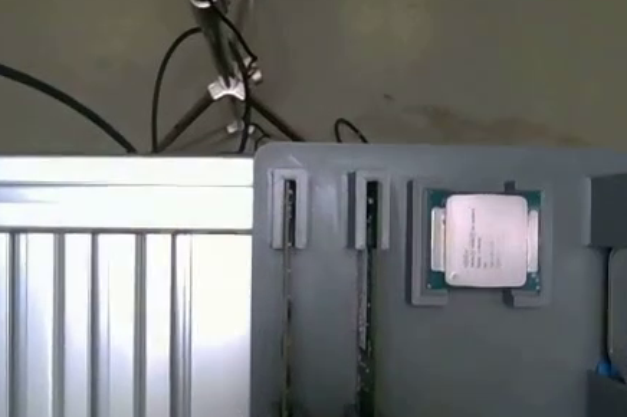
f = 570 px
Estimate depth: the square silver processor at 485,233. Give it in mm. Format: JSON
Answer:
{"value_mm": 255}
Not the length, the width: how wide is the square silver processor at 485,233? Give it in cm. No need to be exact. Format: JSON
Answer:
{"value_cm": 5}
